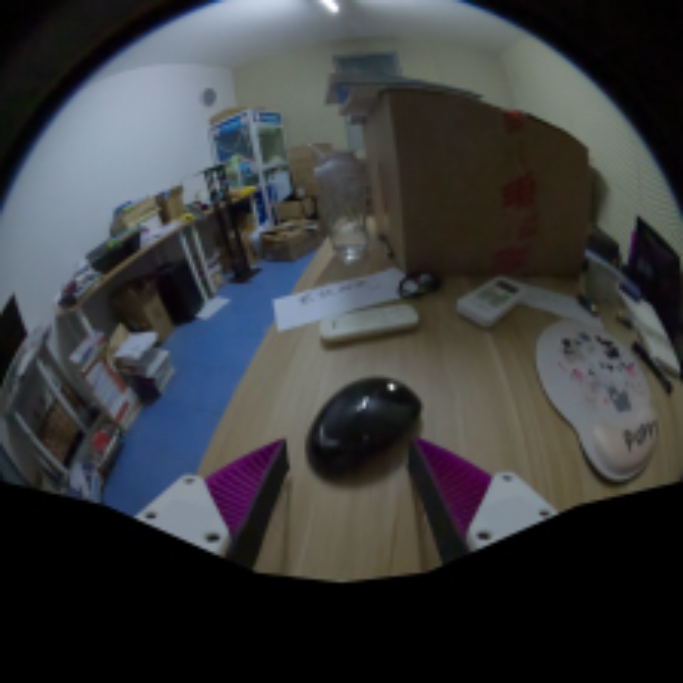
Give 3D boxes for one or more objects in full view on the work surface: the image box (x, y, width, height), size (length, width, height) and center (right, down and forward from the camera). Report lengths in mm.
- black computer mouse: [305, 378, 116, 98], [96, 54, 33], [15, 68, 208] mm

